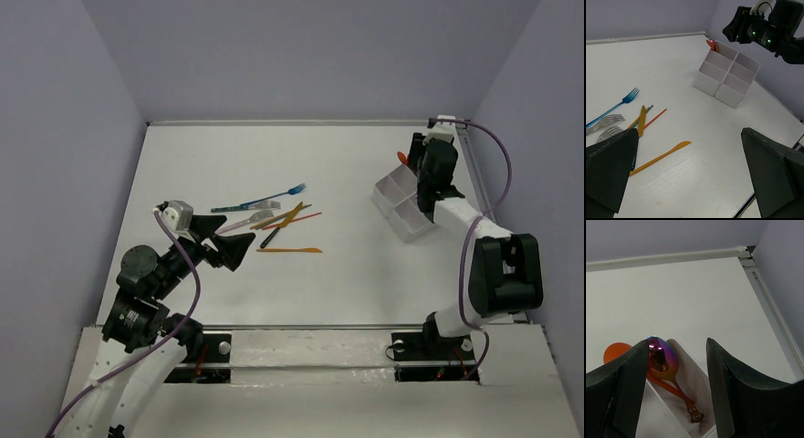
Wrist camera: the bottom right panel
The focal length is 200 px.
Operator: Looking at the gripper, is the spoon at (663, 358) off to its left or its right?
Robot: left
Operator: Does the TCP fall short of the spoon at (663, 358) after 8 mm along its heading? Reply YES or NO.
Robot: YES
